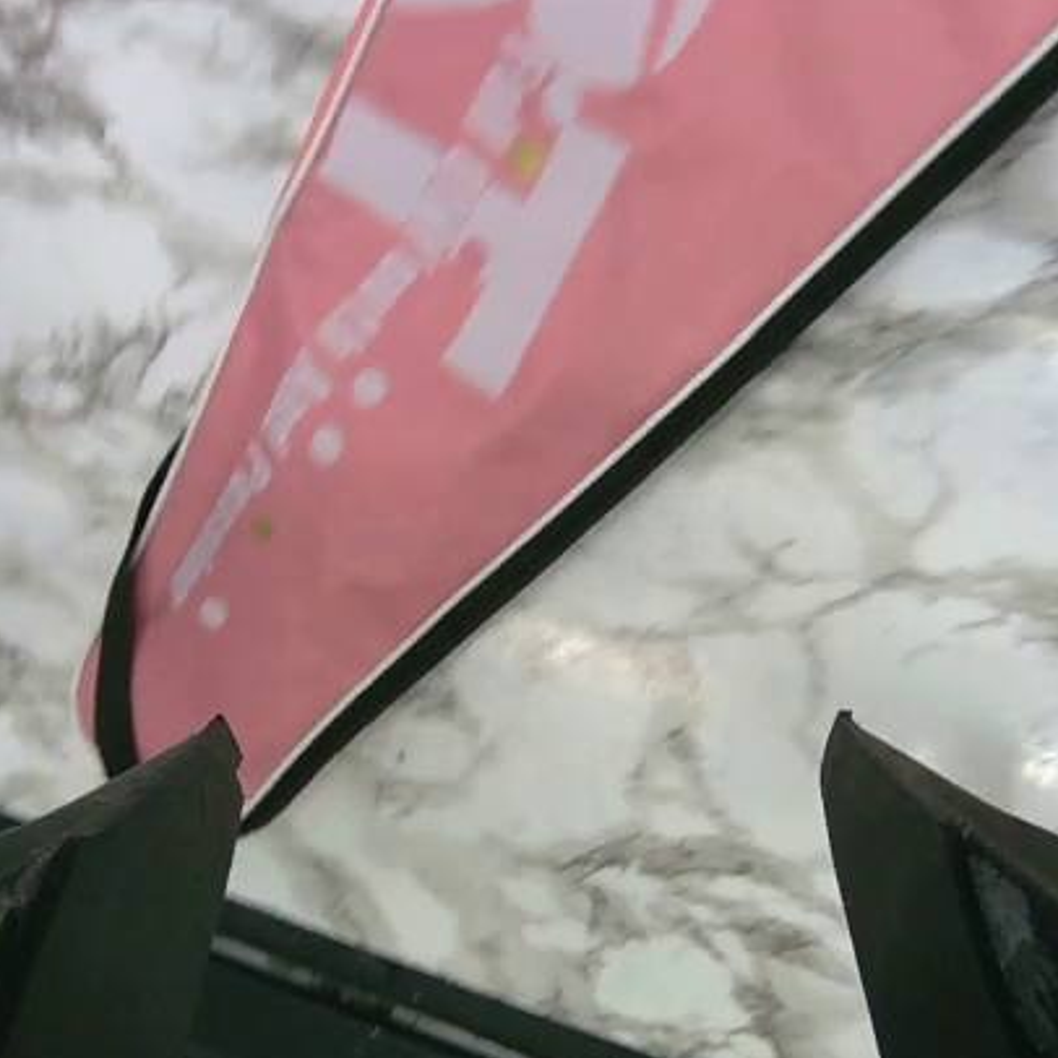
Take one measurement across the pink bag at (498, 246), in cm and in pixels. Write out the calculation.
True span ≈ 16.7 cm
Edges: (336, 76), (681, 438)
Span in pixels = √((681 − 336)² + (438 − 76)²) = 500 px
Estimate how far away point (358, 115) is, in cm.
33.3
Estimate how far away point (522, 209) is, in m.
0.31
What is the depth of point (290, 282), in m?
0.34
